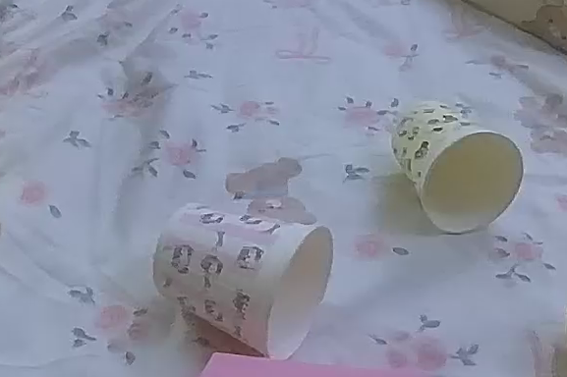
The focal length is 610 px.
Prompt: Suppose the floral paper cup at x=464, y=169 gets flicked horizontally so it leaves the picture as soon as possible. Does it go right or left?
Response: right

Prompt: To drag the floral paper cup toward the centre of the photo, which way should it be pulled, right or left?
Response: left

